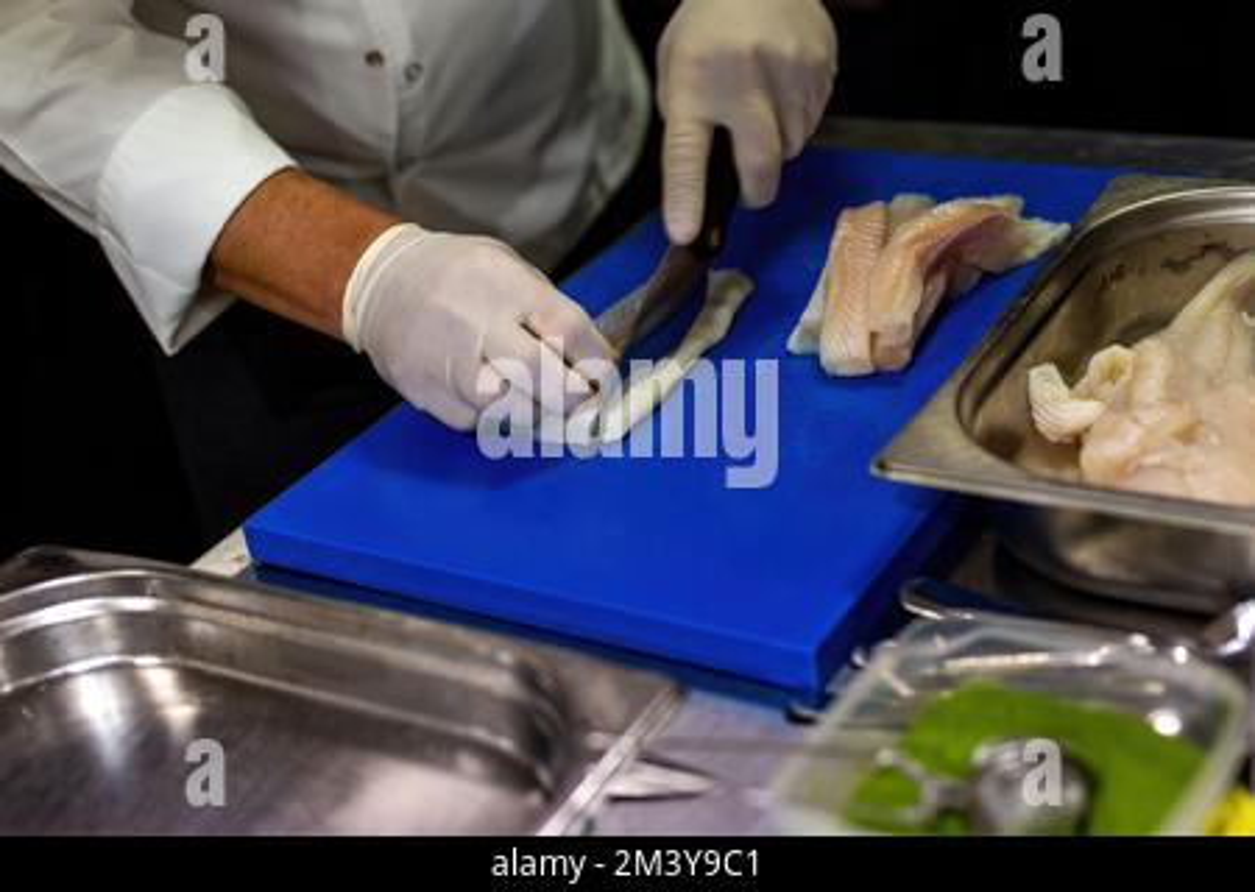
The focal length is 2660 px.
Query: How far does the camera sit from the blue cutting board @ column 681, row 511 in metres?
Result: 1.45
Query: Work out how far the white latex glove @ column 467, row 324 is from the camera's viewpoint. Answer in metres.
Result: 1.50
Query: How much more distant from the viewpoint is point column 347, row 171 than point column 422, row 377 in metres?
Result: 0.31
